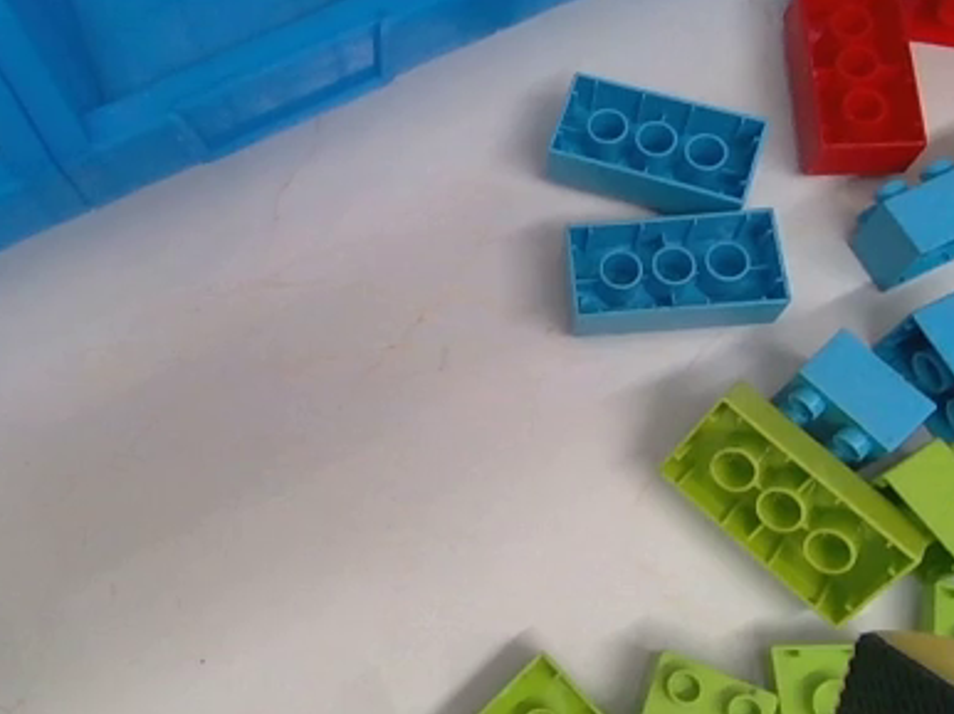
[request] Starting above the green brick located at (809, 520), does the gripper need to move right in the image to reach the blue brick located at (661, 151)?
[reply] No.
[request] If a cover slid in from the right edge of the image, would the blue brick located at (661, 151) be hidden before or after the green brick located at (809, 520)?
[reply] After.
[request] To bring the light blue lego located at (671, 273) within the gripper's grasp, should the gripper travel toward the camera image's right side?
[reply] Yes.
